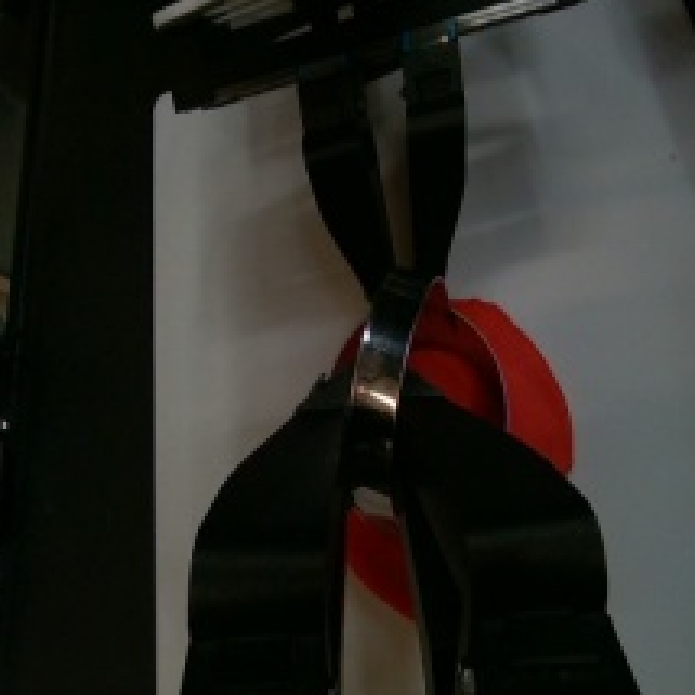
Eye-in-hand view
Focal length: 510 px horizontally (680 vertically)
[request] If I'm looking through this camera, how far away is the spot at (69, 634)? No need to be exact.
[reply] It's 25 centimetres away.
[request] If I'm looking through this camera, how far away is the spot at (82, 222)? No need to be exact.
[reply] It's 31 centimetres away.
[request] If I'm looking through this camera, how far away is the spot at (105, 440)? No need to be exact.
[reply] It's 27 centimetres away.
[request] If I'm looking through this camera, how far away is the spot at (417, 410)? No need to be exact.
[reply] It's 11 centimetres away.
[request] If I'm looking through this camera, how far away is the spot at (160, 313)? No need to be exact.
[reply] It's 28 centimetres away.
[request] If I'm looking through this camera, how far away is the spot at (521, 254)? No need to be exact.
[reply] It's 22 centimetres away.
